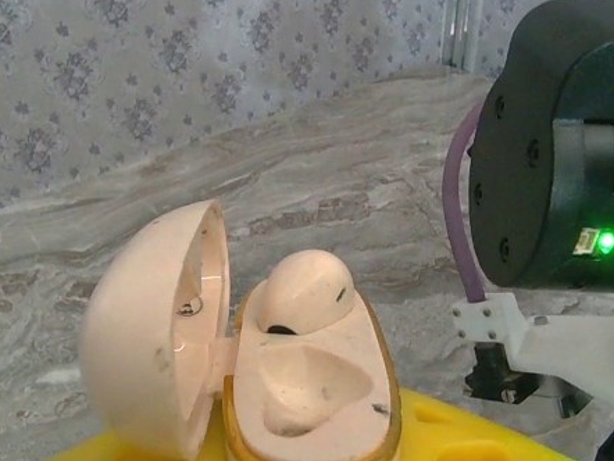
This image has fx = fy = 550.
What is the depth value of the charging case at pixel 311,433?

6.2 cm

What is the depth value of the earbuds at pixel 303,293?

8.4 cm

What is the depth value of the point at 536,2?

77.9 cm

